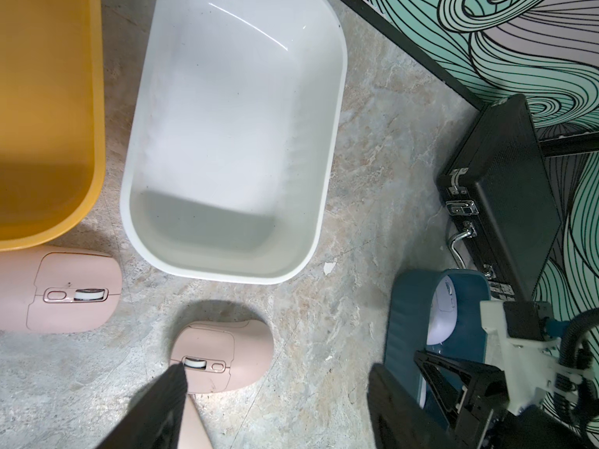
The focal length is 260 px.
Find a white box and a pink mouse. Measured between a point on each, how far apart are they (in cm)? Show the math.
White box: at (230, 127), depth ≈ 26.3 cm
Pink mouse: at (226, 354), depth ≈ 23.8 cm
Difference across the image ≈ 20.2 cm
Depth difference = 26.3 - 23.8 = 2.5 cm
Straight-line distance = √(difference across the image² + depth difference²) = √(20.2² + 2.5²) = 20.4 cm
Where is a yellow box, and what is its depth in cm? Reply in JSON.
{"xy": [2, 107], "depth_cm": 18.4}
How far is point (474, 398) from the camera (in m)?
0.241
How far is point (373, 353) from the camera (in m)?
0.377
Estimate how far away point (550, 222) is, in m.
0.499
